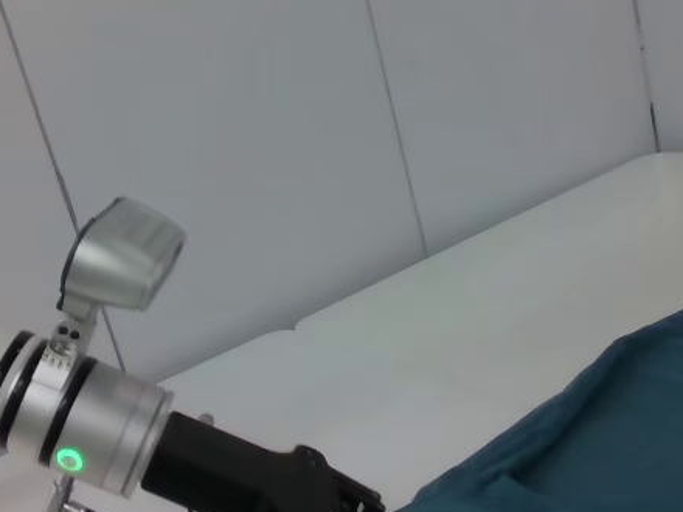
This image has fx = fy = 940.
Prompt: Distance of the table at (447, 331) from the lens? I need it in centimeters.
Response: 86.5 centimeters

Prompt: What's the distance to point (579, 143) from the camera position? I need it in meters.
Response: 1.130 meters

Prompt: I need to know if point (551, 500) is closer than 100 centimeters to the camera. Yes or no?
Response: yes

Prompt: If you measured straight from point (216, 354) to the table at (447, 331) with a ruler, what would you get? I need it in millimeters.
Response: 237 millimeters

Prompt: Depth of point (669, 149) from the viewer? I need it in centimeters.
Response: 118.5 centimeters

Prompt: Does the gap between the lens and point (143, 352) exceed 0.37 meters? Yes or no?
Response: yes

